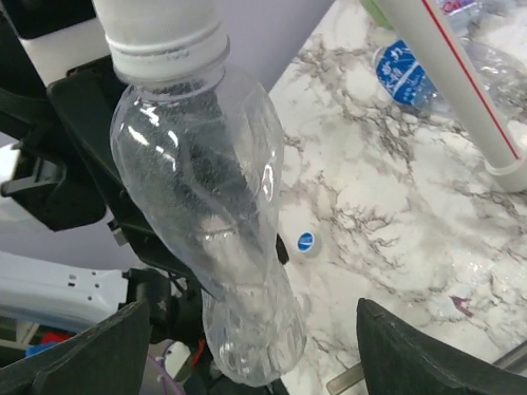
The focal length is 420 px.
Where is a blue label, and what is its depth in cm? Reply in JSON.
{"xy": [399, 72], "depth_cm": 48.3}
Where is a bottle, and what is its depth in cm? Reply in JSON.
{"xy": [198, 135], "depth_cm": 11.0}
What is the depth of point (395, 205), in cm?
47.4
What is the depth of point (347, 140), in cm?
56.3
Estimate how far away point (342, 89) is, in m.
0.607
